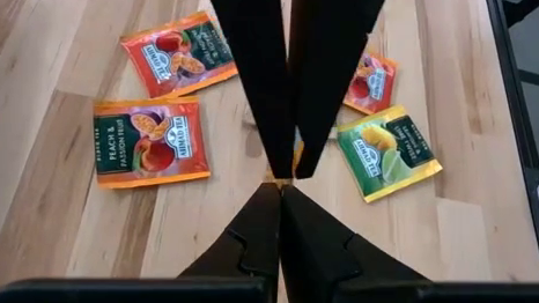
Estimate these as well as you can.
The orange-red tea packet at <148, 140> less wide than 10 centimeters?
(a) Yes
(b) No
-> a
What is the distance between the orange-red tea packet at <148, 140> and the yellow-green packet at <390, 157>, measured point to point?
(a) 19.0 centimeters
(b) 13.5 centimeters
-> a
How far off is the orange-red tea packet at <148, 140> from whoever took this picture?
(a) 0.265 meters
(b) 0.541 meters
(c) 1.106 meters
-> a
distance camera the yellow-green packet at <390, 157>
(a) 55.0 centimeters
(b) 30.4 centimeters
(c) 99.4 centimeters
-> b
